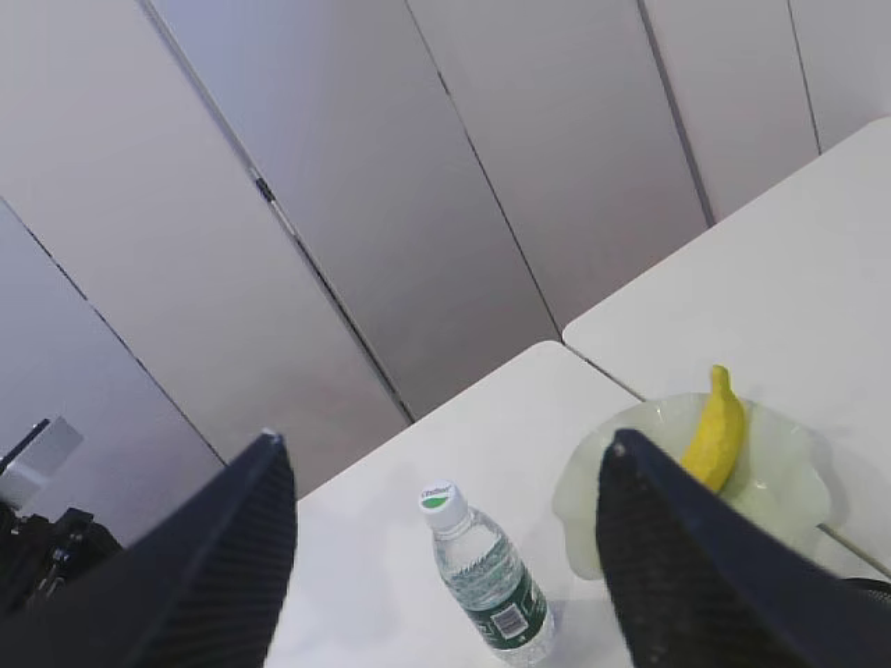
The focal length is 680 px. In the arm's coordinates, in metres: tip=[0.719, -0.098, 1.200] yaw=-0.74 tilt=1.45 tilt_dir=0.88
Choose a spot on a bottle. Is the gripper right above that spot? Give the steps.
Bottle: pixel (489, 574)
Going straight down, the gripper lands: below the image
Error right in the image ≈ -0.094 m
Error up in the image ≈ 0.246 m
Image right, in the arm's axes = (cos(yaw), sin(yaw)) = (cos(-0.74), sin(-0.74)) = (0.738, -0.674)
Image up, in the arm's axes = (-sin(yaw), cos(yaw)) = (0.674, 0.738)
Move = error right × image right + error up × image up = -0.094 × (0.738, -0.674) + 0.246 × (0.674, 0.738) = (0.096, 0.245) m
New position = tip + move = (0.719, -0.098) + (0.096, 0.245) = (0.815, 0.147) m
Length of the move = √(0.096² + 0.245²) = 0.263 m
Lined up (within 0.02 m)? 0.263 ≥ 0.02, so no
